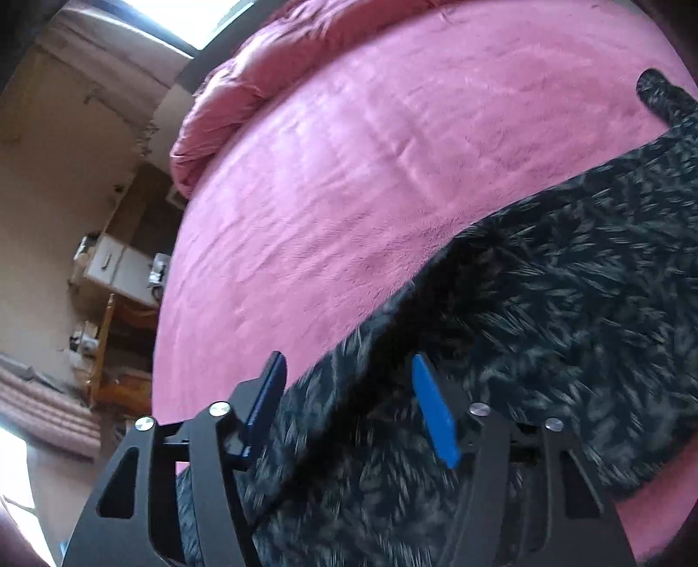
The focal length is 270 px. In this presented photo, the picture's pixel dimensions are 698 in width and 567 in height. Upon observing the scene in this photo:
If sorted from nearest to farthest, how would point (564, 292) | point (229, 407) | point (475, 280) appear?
point (229, 407)
point (564, 292)
point (475, 280)

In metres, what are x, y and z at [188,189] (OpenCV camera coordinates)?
(-0.543, -0.351, 0.748)

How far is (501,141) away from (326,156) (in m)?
0.187

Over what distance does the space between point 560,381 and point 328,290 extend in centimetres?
16.0

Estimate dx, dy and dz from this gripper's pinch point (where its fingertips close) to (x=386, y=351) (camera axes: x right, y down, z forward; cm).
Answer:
(1.9, -0.5, 1.1)

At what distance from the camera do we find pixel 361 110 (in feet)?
0.919

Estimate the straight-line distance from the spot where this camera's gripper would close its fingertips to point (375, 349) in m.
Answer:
0.018

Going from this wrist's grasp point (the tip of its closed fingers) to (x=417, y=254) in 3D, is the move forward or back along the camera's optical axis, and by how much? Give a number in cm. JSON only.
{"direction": "forward", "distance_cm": 3.6}

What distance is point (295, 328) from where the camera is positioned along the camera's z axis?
0.664 ft

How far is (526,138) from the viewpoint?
0.471 ft

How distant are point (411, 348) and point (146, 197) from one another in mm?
1960

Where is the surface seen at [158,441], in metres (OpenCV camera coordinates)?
(-0.056, 0.044, 0.056)

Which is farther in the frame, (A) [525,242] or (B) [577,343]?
(A) [525,242]

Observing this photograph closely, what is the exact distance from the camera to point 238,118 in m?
0.611

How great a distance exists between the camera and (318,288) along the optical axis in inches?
8.02

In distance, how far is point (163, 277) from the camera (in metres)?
1.166

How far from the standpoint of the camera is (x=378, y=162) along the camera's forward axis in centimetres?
22.1

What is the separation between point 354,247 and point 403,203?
49 mm

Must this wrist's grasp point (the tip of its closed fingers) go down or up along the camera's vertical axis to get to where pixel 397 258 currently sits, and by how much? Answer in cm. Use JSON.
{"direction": "up", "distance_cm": 5.8}

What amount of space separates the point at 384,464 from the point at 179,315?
38.9cm

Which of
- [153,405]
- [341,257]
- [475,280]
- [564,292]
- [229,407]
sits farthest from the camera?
[153,405]

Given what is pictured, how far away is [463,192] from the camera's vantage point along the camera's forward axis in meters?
0.161

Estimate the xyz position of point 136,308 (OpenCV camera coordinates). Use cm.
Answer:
(-108.2, 7.9, 106.5)

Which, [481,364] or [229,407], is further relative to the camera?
[481,364]

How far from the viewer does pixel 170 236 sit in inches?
56.76

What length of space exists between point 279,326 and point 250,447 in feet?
0.497

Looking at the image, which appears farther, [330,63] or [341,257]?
[330,63]
